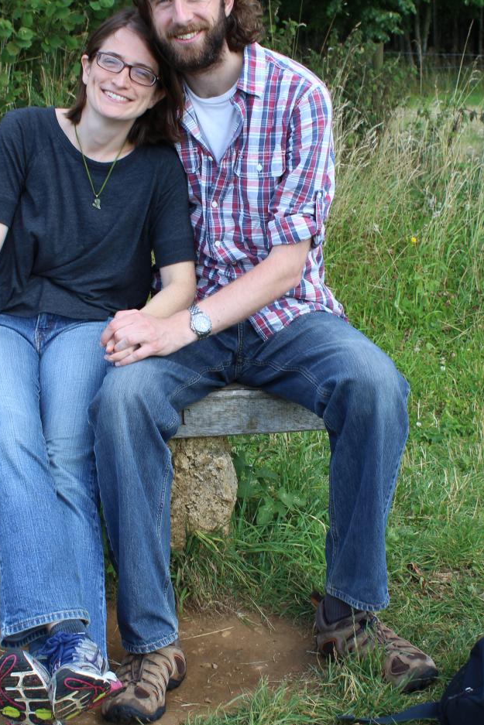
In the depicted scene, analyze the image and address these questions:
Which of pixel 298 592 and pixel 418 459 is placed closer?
pixel 298 592

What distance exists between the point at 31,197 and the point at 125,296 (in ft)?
1.23

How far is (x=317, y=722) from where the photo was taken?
8.23 feet

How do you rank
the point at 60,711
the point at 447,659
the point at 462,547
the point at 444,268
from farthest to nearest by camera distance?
the point at 444,268, the point at 462,547, the point at 447,659, the point at 60,711

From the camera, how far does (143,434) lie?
2.54 m

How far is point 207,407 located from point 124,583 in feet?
1.74

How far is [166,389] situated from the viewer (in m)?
2.66

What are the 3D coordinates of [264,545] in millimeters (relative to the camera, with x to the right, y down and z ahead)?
(67, 554, 3204)

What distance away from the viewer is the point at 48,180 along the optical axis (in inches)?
112

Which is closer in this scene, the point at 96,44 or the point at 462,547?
the point at 96,44

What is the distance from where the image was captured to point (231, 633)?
2941 millimetres

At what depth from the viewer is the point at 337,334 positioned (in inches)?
109

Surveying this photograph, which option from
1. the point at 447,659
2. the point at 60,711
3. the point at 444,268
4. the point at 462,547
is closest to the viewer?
the point at 60,711

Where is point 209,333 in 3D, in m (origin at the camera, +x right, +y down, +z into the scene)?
(-0.08, -0.08, 2.74)

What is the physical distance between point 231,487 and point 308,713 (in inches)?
30.5

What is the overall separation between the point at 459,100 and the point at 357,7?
2294 cm

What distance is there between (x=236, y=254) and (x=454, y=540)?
1158 mm

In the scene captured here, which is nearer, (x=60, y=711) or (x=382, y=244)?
(x=60, y=711)

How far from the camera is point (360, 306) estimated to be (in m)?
4.87

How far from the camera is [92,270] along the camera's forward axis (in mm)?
2902

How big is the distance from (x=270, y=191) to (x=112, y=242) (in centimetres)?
45

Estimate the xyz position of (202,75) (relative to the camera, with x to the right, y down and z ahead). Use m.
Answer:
(-0.11, -0.79, 2.89)

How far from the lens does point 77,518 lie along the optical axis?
2.54 meters
